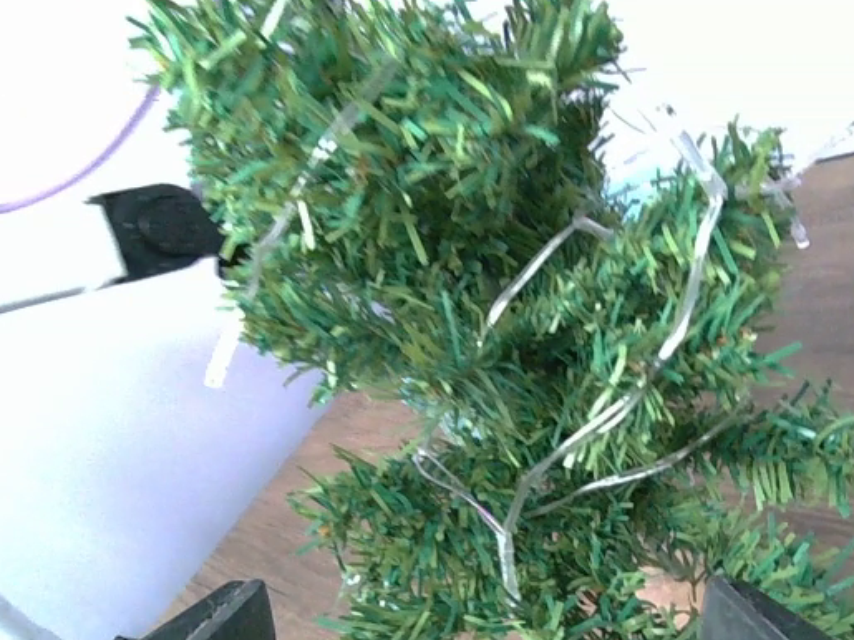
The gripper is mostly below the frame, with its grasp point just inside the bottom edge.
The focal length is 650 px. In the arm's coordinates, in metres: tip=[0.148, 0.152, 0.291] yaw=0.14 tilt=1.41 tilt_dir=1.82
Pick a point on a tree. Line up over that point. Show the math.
Tree: pixel (398, 155)
Going straight down, the gripper lands: below the image
Error right in the image ≈ 0.002 m
Error up in the image ≈ 0.105 m
Image right, in the arm's axes = (cos(yaw), sin(yaw)) = (cos(0.14), sin(0.14)) = (0.990, 0.140)
Image up, in the arm's axes = (-sin(yaw), cos(yaw)) = (-0.140, 0.990)
Move = error right · image right + error up · image up = 0.002 · (0.990, 0.140) + 0.105 · (-0.140, 0.990) = (-0.013, 0.104) m
Goal = tip + move = (0.148, 0.152) + (-0.013, 0.104) = (0.135, 0.256) m
Length of the move = √((-0.013)² + 0.104²) = 0.105 m
Lined up before moving (within 0.02 m)? 0.105 ≥ 0.02, so no
